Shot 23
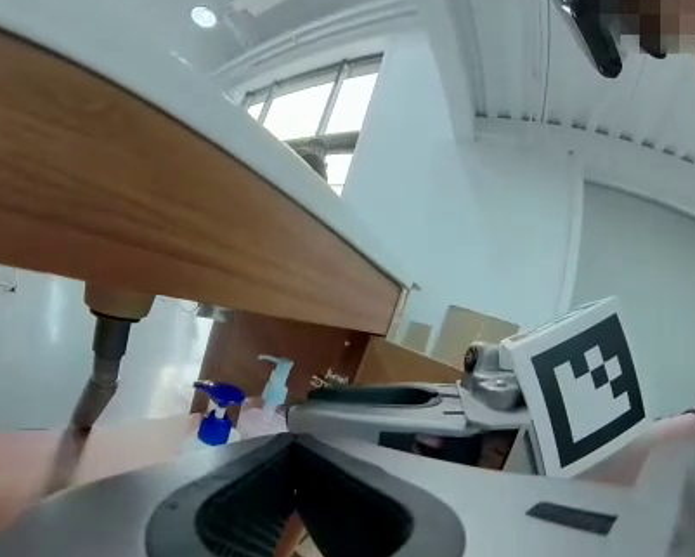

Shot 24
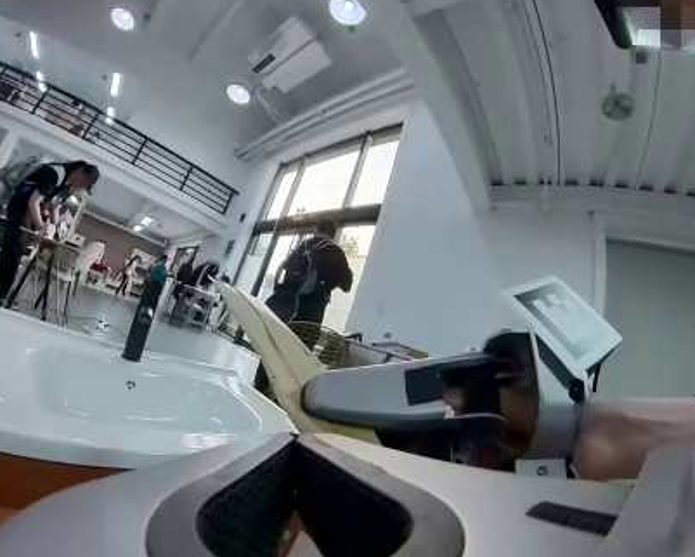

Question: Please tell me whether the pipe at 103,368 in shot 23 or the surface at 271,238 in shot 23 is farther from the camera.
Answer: The pipe at 103,368 in shot 23 is farther.

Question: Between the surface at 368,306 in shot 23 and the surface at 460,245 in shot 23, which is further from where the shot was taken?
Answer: It's the surface at 460,245 in shot 23.

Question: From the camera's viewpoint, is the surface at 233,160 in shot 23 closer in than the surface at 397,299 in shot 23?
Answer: yes

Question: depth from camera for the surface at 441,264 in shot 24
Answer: The camera is 2.644 meters from the surface at 441,264 in shot 24.

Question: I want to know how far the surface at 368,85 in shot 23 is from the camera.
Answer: Roughly 3.618 meters from the viewpoint.

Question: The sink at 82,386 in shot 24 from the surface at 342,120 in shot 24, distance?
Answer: They're about 5.365 meters apart.

